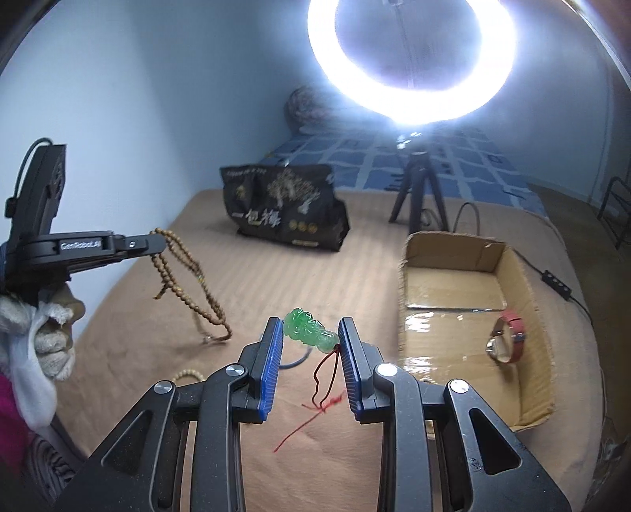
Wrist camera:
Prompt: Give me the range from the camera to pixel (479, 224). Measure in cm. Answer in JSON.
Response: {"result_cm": 39.5}

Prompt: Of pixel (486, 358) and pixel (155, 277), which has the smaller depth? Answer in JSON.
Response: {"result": "pixel (486, 358)"}

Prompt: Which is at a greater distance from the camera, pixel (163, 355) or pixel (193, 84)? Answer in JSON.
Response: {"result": "pixel (193, 84)"}

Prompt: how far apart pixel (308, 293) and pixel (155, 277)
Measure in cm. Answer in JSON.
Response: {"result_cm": 33.4}

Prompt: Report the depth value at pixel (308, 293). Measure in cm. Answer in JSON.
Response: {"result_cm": 35.3}

